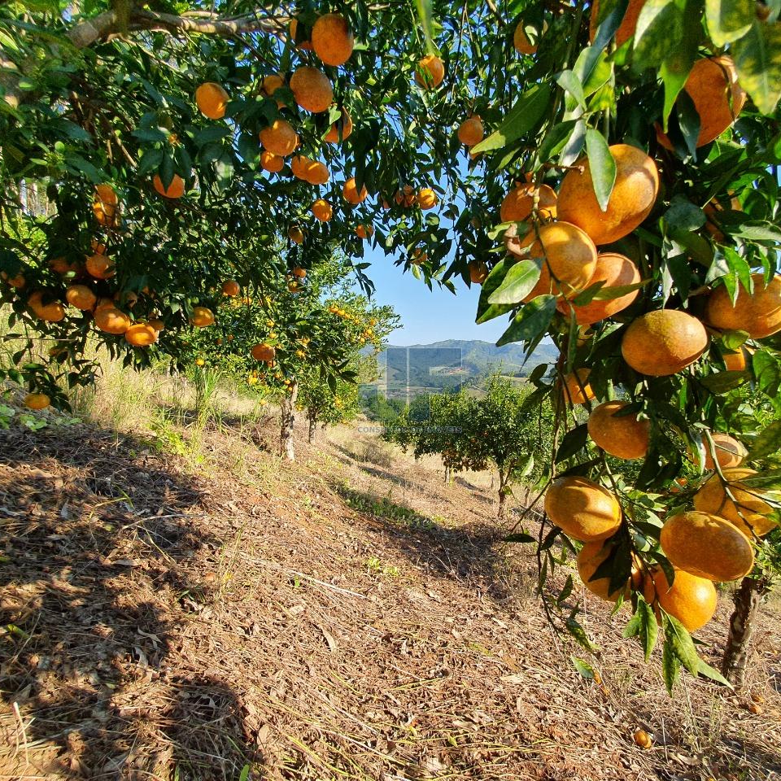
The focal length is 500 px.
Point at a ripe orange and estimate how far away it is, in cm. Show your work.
Location: (621, 199)
Endpoints: (569, 221), (655, 169)
Apparent size = sqrt((655 - 569)**2 + (221 - 169)**2) = 100 px
True size ~ 7.5 cm
Depth = focal length * true size / apparent size = 500 * 7.5 / 100 = 37.5 cm
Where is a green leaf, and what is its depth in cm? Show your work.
Location: (766, 63)
Endpoints: (763, 112), (768, 23)
Apparent size = sqrt((768 - 763)**2 + (112 - 23)**2) = 89 px
True size ~ 5.7 cm
Depth = focal length * true size / apparent size = 500 * 5.7 / 89 = 32.0 cm
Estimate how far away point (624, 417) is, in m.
0.426
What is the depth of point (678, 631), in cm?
43.4
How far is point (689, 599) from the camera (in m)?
0.431
